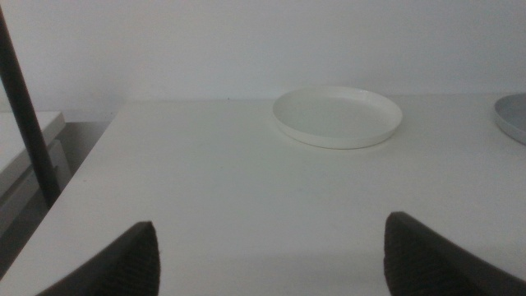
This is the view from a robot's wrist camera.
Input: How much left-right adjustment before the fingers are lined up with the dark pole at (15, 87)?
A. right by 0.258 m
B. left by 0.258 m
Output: B. left by 0.258 m
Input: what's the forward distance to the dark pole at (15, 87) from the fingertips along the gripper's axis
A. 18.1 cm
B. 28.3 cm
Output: B. 28.3 cm
